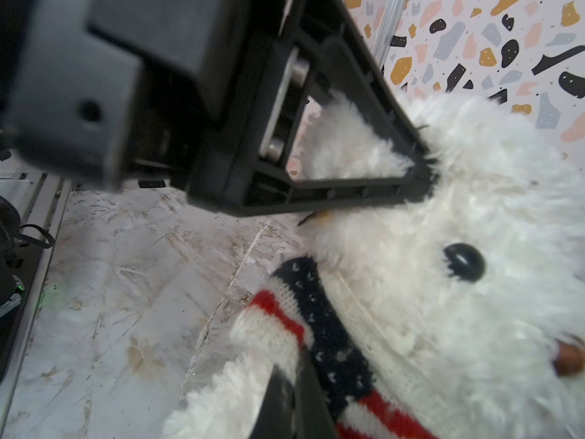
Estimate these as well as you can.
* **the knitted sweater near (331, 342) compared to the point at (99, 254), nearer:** The knitted sweater near (331, 342).
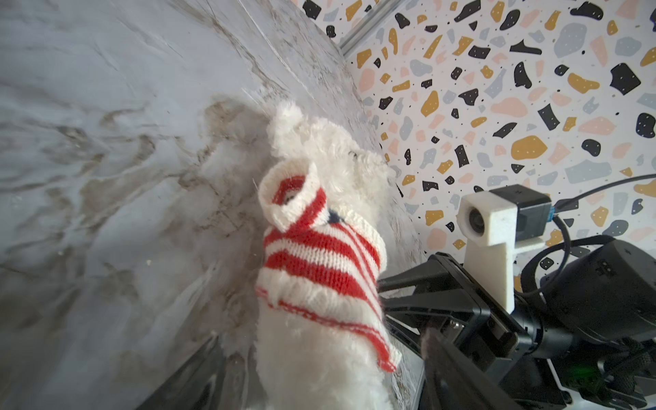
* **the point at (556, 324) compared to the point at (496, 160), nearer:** The point at (556, 324).
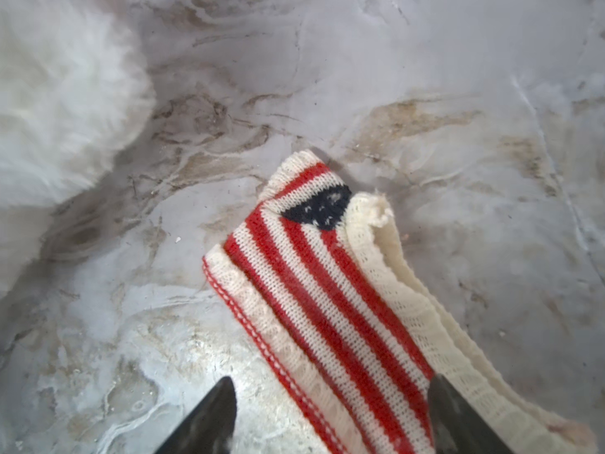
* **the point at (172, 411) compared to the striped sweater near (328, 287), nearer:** The striped sweater near (328, 287).
